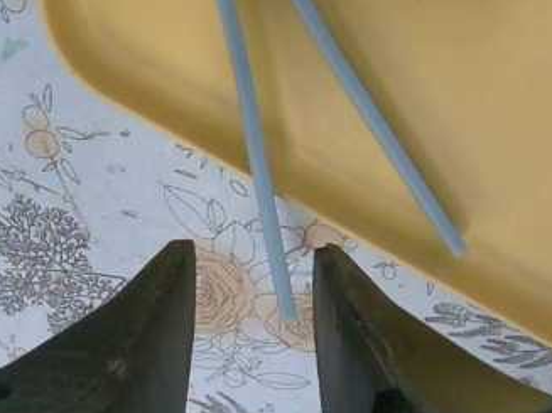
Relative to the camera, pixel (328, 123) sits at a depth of 23 cm.
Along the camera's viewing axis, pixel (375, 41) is 21 cm out.
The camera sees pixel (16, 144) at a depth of 26 cm.
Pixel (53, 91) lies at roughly 24 cm from the camera.
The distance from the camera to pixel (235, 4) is 21 cm.
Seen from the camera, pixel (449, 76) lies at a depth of 21 cm.
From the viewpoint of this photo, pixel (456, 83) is 22 cm away.
